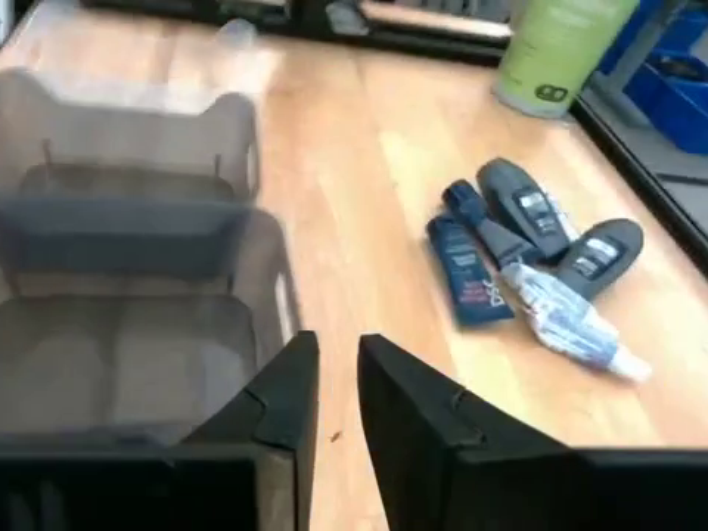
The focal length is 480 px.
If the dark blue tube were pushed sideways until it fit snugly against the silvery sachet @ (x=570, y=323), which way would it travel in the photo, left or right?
right
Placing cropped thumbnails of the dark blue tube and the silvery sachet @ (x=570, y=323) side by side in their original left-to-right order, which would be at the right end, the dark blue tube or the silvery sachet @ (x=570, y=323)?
the silvery sachet
